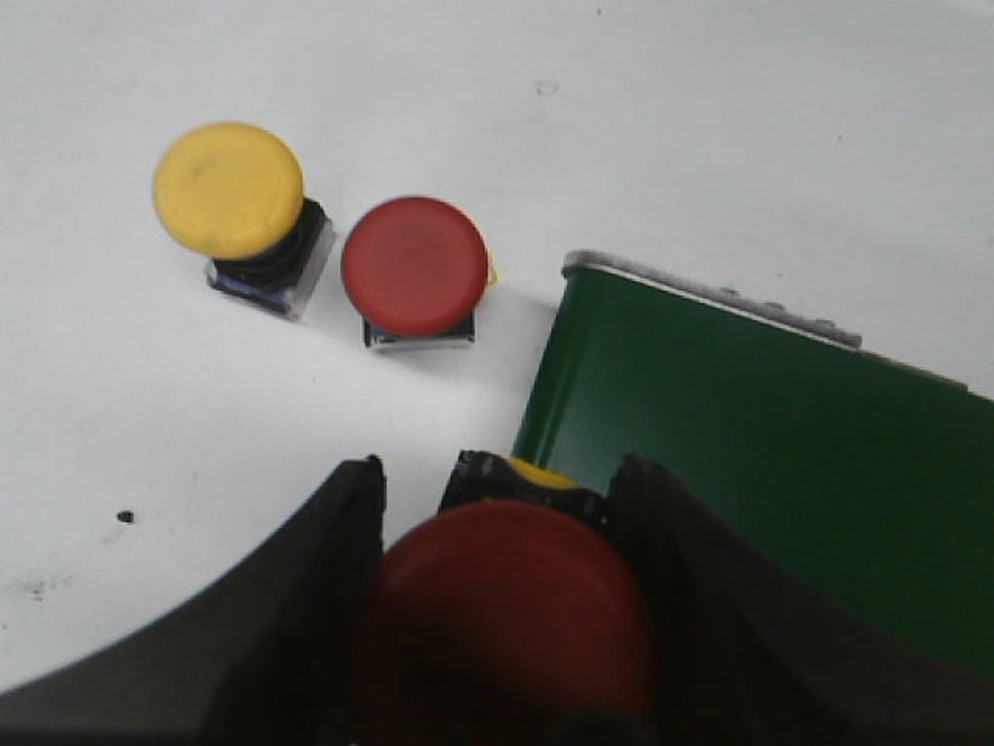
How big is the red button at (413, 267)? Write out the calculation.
Real size ~ 3.8 cm
Endpoints: (342, 267), (486, 267)
Size in the image = 486 - 342 = 144 px
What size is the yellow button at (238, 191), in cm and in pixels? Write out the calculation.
Real size ~ 3.8 cm
Endpoints: (154, 191), (302, 191)
Size in the image = 302 - 154 = 148 px
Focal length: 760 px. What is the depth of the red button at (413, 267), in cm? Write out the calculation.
Depth = focal length * real size / size in the image = 760 * 3.8 / 144 = 20.1 cm
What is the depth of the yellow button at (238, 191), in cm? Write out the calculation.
Depth = focal length * real size / size in the image = 760 * 3.8 / 148 = 19.5 cm
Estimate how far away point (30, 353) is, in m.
0.262
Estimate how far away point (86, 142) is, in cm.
27.9
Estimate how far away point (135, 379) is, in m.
0.262
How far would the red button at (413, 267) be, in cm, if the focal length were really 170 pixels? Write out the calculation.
Depth = focal length * real size / size in the image = 170 * 3.8 / 144 = 4.5 cm
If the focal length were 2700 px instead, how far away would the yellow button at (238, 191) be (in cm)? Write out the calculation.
Depth = focal length * real size / size in the image = 2700 * 3.8 / 148 = 69.3 cm
